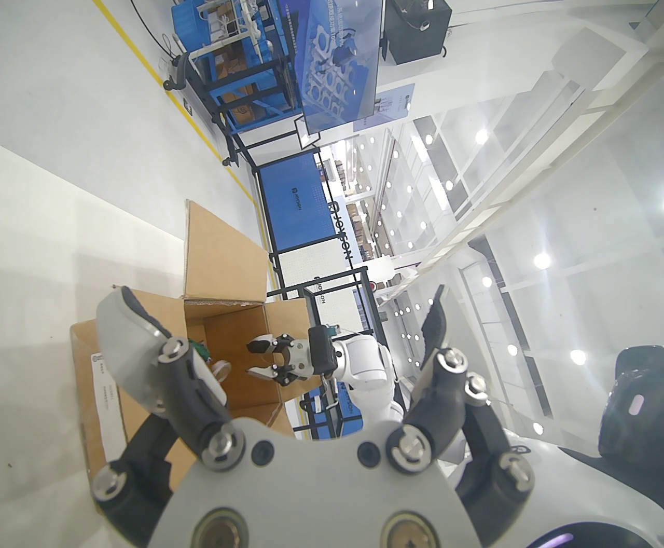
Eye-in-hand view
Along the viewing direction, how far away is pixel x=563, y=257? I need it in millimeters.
Approx. 3687 mm.
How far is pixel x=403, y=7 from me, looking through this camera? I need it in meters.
Approx. 2.223 m.
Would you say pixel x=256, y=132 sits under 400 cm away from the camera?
Yes.
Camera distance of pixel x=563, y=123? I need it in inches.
Approx. 123.4 in.
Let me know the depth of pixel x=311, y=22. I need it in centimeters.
Approx. 173.9 cm.
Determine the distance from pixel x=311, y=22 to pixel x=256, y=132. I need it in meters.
Approx. 1.706 m.
